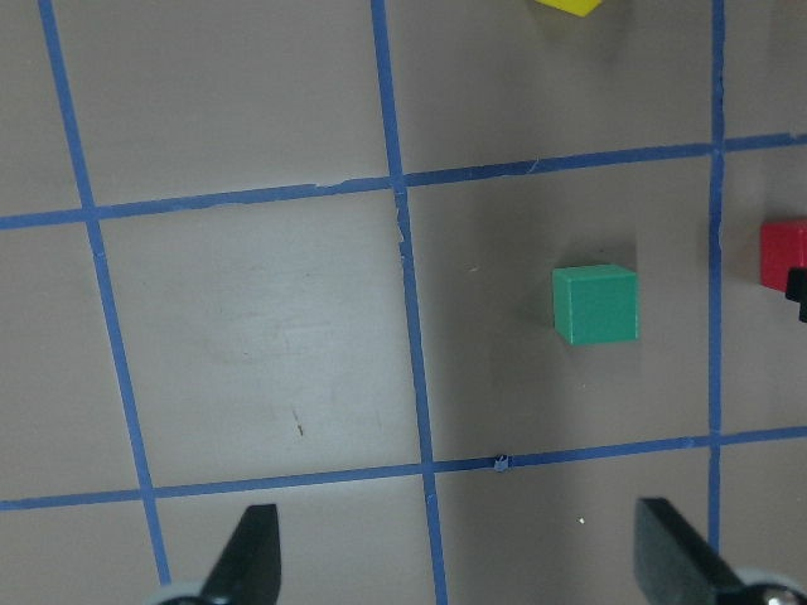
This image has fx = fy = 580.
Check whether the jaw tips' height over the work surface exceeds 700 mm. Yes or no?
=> no
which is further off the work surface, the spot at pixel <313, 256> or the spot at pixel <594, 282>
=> Of the spot at pixel <313, 256> and the spot at pixel <594, 282>, the spot at pixel <594, 282> is higher.
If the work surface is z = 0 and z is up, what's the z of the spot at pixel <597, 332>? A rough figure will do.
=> Relative to the work surface, the height of the spot at pixel <597, 332> is 51 mm.
